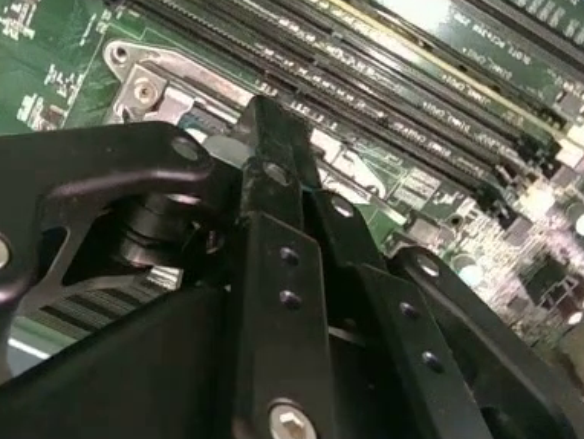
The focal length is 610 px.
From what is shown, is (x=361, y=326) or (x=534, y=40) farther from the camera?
(x=534, y=40)

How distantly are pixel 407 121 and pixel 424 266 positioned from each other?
84 millimetres

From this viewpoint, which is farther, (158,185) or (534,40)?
(534,40)

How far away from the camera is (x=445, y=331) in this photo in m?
0.12

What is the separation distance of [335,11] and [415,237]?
81 millimetres

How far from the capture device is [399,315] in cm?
9.7

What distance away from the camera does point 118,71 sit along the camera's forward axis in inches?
7.28

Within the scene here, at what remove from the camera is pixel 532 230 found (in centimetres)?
22.1

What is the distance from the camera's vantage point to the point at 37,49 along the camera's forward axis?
182mm

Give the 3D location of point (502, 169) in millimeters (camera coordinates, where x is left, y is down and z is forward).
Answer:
(-68, -17, 203)

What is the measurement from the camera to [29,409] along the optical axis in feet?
0.20

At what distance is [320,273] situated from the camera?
3.86 inches

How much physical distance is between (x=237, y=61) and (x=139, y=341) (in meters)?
0.13

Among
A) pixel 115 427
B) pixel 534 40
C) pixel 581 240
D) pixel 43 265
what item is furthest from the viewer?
pixel 581 240

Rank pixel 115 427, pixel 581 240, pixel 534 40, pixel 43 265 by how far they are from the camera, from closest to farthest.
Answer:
1. pixel 115 427
2. pixel 43 265
3. pixel 534 40
4. pixel 581 240

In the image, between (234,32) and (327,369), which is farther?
(234,32)

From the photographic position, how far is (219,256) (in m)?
0.11

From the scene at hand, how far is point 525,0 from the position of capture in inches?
7.15

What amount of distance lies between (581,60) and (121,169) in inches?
5.71

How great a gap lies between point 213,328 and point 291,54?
119 millimetres

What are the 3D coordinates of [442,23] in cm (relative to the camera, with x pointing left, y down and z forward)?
(-4.5, -5.9, 18.3)

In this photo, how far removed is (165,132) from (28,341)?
0.523ft

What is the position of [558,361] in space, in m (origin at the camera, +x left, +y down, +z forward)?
(-0.097, 0.051, 0.237)
